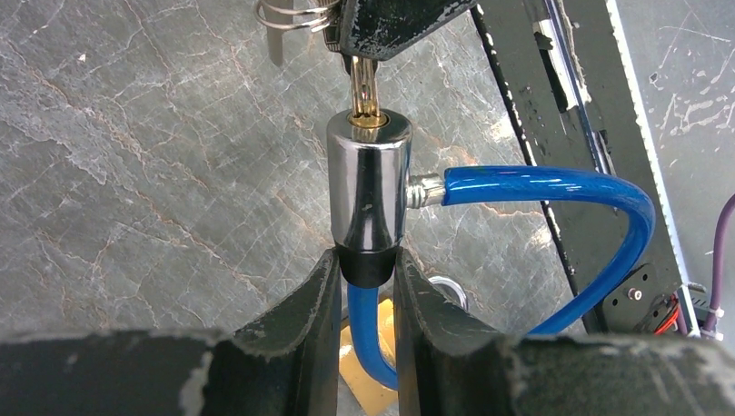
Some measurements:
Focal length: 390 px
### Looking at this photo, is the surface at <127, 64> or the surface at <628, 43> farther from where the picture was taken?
The surface at <628, 43>

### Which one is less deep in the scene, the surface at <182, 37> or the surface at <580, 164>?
The surface at <182, 37>

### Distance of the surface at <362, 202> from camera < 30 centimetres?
Yes

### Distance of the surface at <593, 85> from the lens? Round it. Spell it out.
Thirty centimetres

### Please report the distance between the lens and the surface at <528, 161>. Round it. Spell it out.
Twenty-nine centimetres

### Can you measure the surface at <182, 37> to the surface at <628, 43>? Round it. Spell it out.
Thirty-three centimetres

